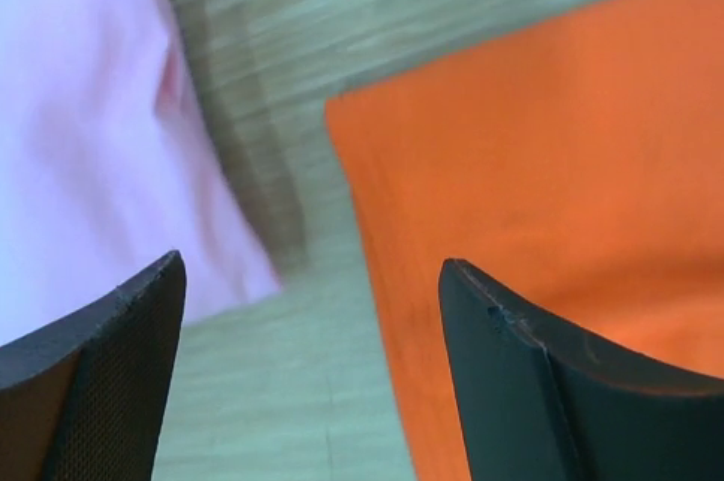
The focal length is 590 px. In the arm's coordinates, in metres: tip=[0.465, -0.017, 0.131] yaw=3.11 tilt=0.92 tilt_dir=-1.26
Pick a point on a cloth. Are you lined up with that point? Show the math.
Cloth: pixel (606, 154)
Spot straight below the gripper: (424, 235)
Error right in the image ≈ 0.070 m
Error up in the image ≈ 0.033 m
Image right, in the arm's axes = (cos(yaw), sin(yaw)) = (cos(3.11), sin(3.11)) = (-1.000, 0.032)
Image up, in the arm's axes = (-sin(yaw), cos(yaw)) = (-0.032, -1.000)
Move = error right × image right + error up × image up = 0.070 × (-1.000, 0.032) + 0.033 × (-0.032, -1.000) = (-0.071, -0.031) m
Goal = tip + move = (0.465, -0.017) + (-0.071, -0.031) = (0.394, -0.048) m
Distance to move = √((-0.071)² + (-0.031)²) = 0.077 m
Lined up (within 0.02 m)? 0.077 ≥ 0.02, so no
